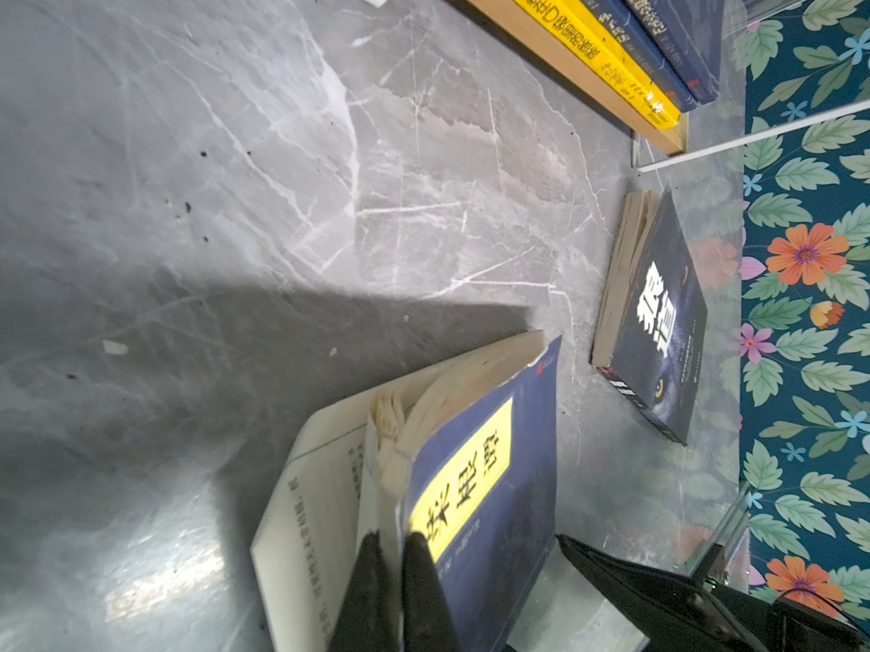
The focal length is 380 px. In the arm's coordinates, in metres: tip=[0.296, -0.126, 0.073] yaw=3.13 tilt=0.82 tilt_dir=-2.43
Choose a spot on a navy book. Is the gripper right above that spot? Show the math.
Navy book: pixel (484, 494)
Going straight down, the gripper lands at: (301, 487)
Error right in the picture ≈ 0.053 m
Error up in the picture ≈ -0.003 m
Picture right, in the arm's axes = (cos(yaw), sin(yaw)) = (cos(3.13), sin(3.13)) = (-1.000, 0.012)
Picture up, in the arm's axes = (-sin(yaw), cos(yaw)) = (-0.012, -1.000)
Move = error right × picture right + error up × picture up = 0.053 × (-1.000, 0.012) + (-0.003) × (-0.012, -1.000) = (-0.053, 0.004) m
Goal = tip + move = (0.296, -0.126) + (-0.053, 0.004) = (0.243, -0.122) m
Distance to move = √((-0.053)² + 0.004²) = 0.053 m
Lined up (within 0.02 m)? 0.053 ≥ 0.02, so no
